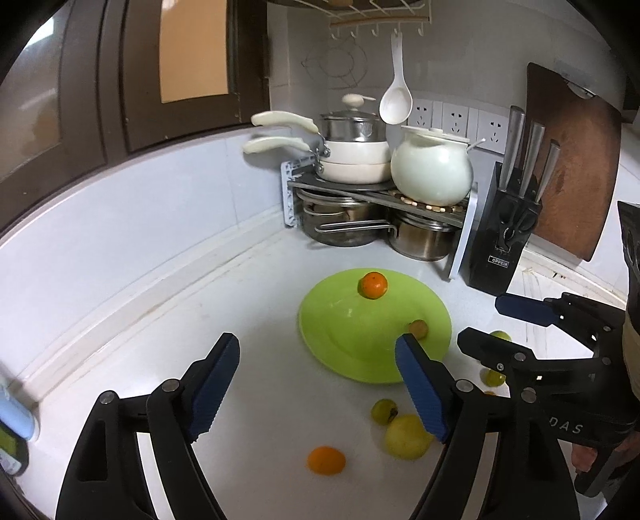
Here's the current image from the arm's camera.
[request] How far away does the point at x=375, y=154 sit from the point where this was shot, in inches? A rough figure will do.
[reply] ~17 in
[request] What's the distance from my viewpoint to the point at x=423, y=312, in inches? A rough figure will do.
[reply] ~14 in
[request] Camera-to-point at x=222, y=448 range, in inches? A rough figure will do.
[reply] ~8 in
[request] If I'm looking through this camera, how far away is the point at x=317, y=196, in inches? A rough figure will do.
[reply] ~18 in
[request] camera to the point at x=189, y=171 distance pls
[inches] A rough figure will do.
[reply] ~14 in
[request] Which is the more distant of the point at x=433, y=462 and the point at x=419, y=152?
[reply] the point at x=419, y=152
